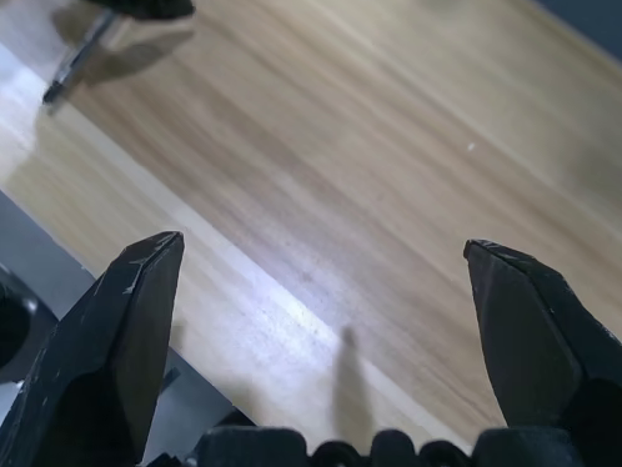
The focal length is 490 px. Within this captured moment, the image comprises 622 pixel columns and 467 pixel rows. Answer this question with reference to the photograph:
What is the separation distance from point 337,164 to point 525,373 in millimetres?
170

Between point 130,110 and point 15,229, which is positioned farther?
point 15,229

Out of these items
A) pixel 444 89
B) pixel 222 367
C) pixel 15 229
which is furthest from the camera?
pixel 15 229

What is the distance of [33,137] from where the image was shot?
0.236 m

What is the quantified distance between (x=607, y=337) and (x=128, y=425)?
83mm

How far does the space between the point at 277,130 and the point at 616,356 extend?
19.8 cm

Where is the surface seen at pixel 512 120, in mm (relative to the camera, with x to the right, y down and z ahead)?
(109, -62, 274)

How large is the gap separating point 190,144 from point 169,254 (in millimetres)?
145

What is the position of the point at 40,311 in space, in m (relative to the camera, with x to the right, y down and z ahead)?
(-0.287, 0.083, 0.512)

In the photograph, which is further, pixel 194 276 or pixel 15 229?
pixel 15 229

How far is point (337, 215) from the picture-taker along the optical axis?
0.805ft

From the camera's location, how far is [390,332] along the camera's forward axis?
23.1 cm

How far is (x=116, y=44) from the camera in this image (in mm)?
259

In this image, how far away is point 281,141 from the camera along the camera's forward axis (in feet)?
0.831

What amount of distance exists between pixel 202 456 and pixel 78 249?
0.619ft

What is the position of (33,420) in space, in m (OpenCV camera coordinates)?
(-0.039, 0.026, 0.067)

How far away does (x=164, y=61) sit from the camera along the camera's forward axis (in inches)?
10.20

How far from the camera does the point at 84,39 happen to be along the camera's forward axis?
0.253 m

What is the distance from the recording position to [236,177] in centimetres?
24.5

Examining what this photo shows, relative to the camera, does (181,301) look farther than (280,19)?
No

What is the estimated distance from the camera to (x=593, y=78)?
289 mm

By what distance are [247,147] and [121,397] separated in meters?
0.184

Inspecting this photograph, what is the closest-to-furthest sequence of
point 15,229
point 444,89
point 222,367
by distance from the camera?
point 222,367 → point 444,89 → point 15,229
